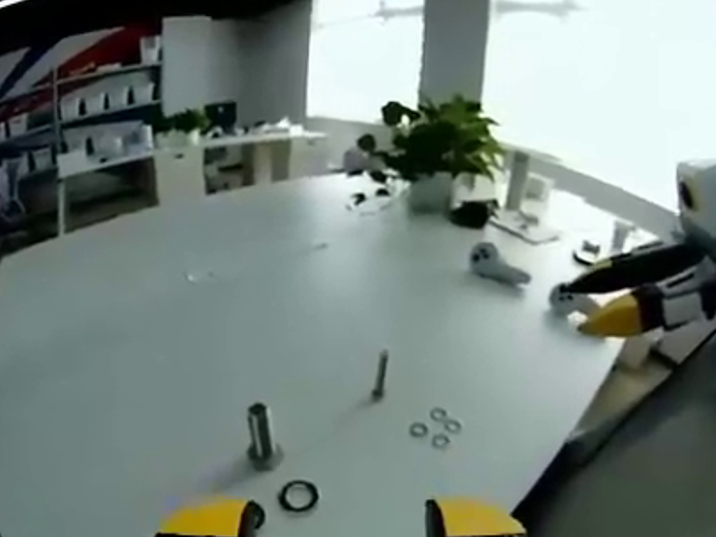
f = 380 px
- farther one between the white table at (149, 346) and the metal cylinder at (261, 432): white table
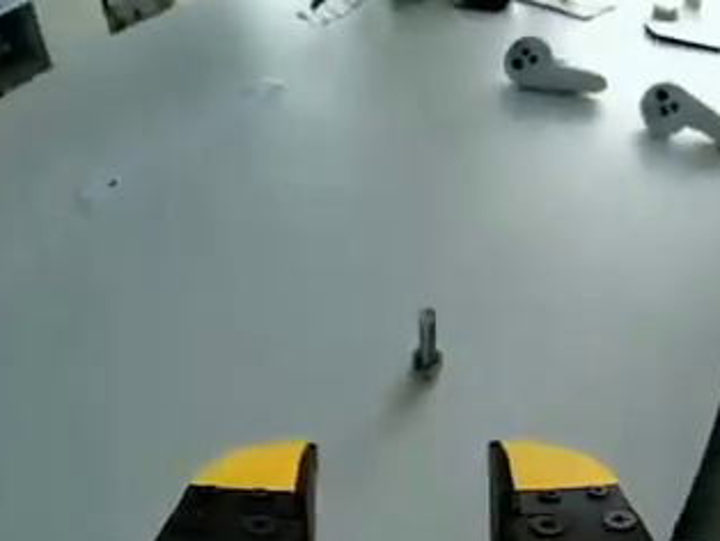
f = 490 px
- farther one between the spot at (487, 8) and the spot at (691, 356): spot at (487, 8)
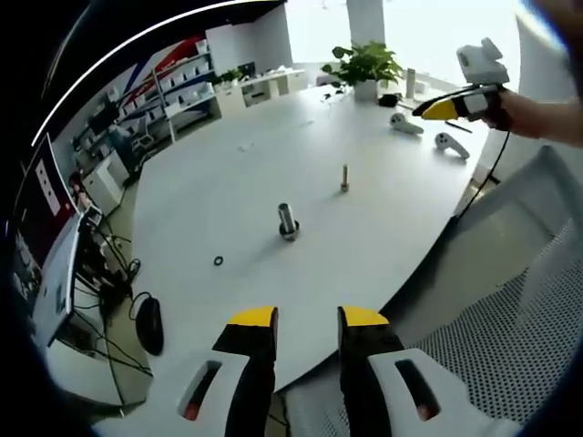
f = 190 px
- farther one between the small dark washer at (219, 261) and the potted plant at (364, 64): potted plant
